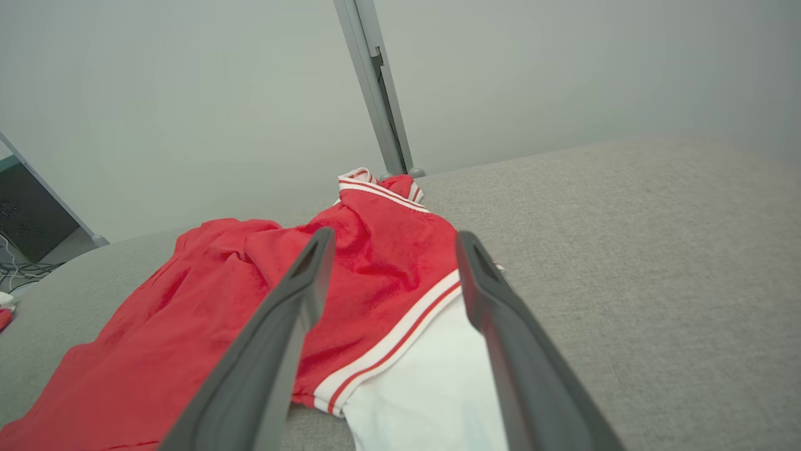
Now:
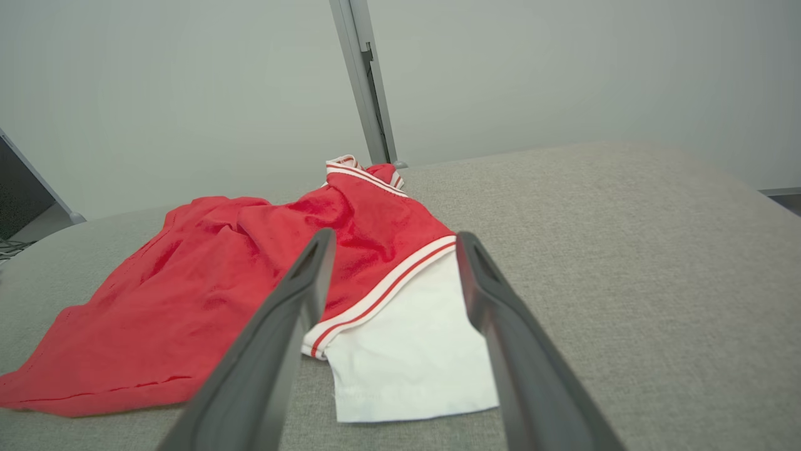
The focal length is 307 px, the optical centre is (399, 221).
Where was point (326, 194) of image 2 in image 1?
[339, 214]
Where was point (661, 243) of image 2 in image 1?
[734, 257]
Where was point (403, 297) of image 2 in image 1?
[432, 335]
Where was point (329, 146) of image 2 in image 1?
[342, 159]
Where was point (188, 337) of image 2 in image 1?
[193, 385]
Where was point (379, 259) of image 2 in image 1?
[401, 288]
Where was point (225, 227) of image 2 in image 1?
[233, 254]
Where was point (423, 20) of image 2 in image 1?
[434, 20]
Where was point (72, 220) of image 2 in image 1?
[95, 243]
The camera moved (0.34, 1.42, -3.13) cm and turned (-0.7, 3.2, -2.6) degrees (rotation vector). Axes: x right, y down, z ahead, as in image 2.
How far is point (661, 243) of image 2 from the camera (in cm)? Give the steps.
In image 1: (734, 257)
Lens distortion: too large to triangulate
Estimated depth: about 23.9 cm
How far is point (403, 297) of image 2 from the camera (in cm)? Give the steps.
In image 1: (432, 335)
Lens distortion: small
Without the rotation = (432, 335) rotated by (0.7, -3.2, 2.6) degrees = (410, 331)
Shift in y = 331 - 297 = 34 px
Pixels from centre = 331 - 221 = 110 px
Depth = (focal length * move down - pixels from centre * move ahead) / shift = (307 * 1.42 - 110 * (-3.13)) / 34 = (435.94 - (-344.3)) / 34 = 780.24 / 34 = 22.9 cm
